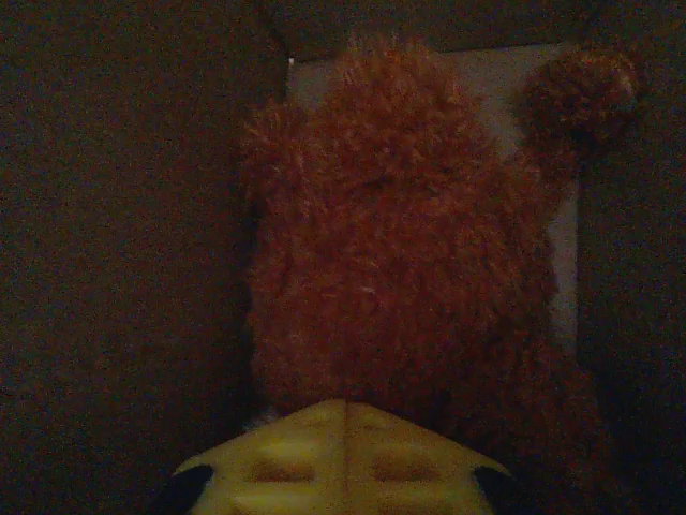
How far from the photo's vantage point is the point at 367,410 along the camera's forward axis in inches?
3.42

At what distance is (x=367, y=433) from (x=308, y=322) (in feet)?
0.118

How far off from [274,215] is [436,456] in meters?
0.074

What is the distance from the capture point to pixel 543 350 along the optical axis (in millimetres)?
106

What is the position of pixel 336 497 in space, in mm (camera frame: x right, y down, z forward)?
(-1, 34, 60)

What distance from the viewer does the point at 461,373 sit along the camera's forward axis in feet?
0.339

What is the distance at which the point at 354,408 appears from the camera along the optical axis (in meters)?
0.087

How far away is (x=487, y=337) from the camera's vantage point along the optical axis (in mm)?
104

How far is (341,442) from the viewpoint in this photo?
0.248ft

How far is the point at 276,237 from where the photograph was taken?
0.116 metres

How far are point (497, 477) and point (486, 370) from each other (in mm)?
41

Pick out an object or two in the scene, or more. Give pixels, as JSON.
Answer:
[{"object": "brown plush toy", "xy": [407, 247]}]

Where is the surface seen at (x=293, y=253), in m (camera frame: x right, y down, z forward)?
(-0.013, -0.002, 0.112)

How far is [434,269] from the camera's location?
101mm
